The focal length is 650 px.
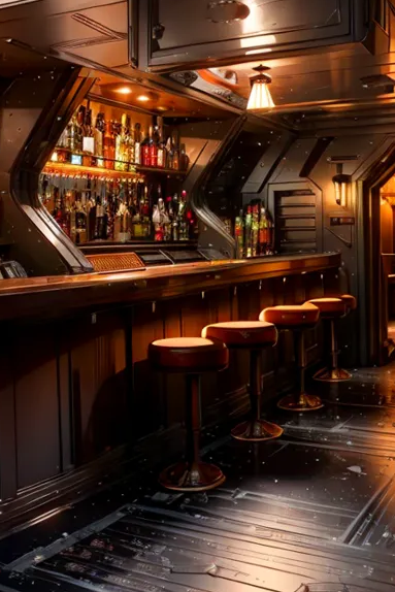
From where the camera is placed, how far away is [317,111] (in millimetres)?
6657

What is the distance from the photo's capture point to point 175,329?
4757 mm

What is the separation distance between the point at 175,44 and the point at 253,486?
101 inches

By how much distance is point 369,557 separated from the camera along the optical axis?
300 centimetres

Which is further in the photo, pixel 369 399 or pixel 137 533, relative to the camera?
pixel 369 399

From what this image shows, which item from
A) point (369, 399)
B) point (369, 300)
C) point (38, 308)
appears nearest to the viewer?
point (38, 308)

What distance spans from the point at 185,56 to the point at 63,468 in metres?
2.36

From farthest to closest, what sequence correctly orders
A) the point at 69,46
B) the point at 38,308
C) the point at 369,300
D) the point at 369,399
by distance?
the point at 369,300 > the point at 369,399 > the point at 69,46 > the point at 38,308

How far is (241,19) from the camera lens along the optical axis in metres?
3.24

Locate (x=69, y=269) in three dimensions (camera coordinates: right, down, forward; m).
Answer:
(-0.99, -0.21, 5.12)

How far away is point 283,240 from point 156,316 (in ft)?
12.7

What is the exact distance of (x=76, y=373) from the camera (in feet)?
12.5

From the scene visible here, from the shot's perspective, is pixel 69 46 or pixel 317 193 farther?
pixel 317 193

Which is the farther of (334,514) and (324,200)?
(324,200)

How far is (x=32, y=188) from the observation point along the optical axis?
211 inches

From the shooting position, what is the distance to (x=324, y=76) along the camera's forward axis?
4.23 m

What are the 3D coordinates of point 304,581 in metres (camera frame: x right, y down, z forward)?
(0.45, 1.18, 2.81)

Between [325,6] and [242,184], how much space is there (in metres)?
5.10

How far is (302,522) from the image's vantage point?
3.39 meters

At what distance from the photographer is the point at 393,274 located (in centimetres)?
1196

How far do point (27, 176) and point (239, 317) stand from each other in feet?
7.01

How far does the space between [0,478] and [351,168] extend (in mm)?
5531

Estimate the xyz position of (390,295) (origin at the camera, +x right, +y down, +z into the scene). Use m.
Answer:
(3.55, -0.02, 11.84)
